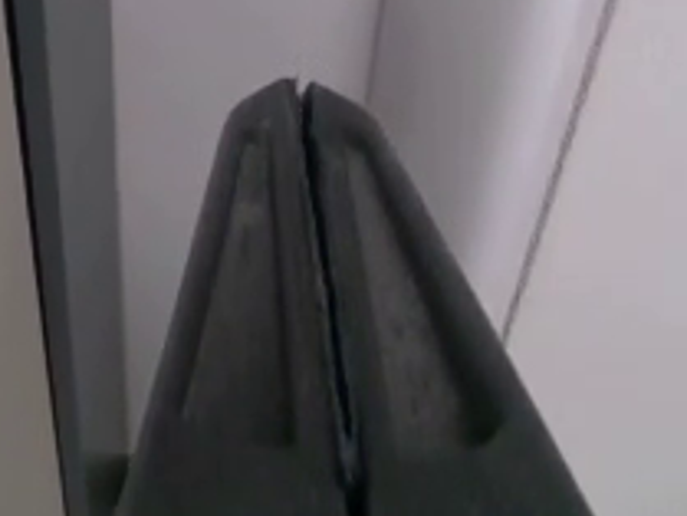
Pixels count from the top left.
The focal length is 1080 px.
- estimated depth of the surface at <14, 175> (meters): 0.377
- estimated depth of the surface at <103, 21> (meters): 0.589
- estimated depth of the surface at <642, 474> (meters): 0.577
- estimated depth of the surface at <14, 501> (meters): 0.536
- estimated depth of the surface at <662, 37> (meters): 0.365
- estimated depth of the surface at <504, 271> (meters): 0.446
